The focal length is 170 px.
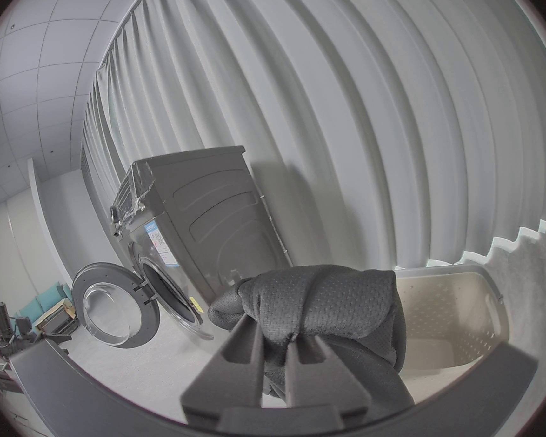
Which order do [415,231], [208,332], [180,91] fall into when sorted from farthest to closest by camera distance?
[180,91] → [415,231] → [208,332]

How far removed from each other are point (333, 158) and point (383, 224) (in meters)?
0.368

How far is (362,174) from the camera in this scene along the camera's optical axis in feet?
1.965

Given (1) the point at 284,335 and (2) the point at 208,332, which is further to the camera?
(2) the point at 208,332

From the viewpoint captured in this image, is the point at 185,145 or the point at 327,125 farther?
the point at 185,145

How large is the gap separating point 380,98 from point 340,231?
1.954 ft

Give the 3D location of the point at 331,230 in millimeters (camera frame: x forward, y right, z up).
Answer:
(747, 274, -56)

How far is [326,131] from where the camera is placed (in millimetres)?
642

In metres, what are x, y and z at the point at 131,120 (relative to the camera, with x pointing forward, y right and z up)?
(1.021, -1.252, 0.854)

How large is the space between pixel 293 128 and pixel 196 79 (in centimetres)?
64.6

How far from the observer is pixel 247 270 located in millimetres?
481

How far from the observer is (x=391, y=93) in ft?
1.367

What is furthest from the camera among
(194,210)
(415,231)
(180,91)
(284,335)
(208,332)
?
(180,91)

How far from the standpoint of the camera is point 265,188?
771 mm

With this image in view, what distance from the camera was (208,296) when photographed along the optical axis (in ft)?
1.152

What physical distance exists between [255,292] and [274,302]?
0.45 inches

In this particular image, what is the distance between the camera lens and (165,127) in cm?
90.1

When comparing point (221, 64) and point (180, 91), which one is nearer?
point (221, 64)

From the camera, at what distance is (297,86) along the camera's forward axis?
59.2cm

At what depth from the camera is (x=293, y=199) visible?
0.811 metres

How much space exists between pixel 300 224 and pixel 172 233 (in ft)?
2.068

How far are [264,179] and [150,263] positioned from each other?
0.577 metres

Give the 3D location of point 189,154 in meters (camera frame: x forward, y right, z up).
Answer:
(0.385, -0.220, 0.167)
